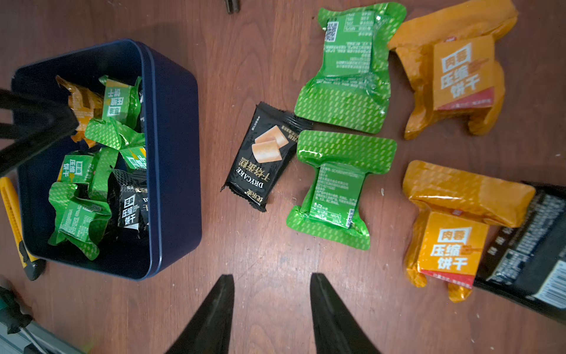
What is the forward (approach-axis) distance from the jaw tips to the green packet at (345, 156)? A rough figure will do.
Approx. 3 inches.

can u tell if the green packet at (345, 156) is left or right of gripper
Right.

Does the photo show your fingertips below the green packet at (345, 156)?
Yes.

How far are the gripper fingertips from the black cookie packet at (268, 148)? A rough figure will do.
Approx. 4 inches.

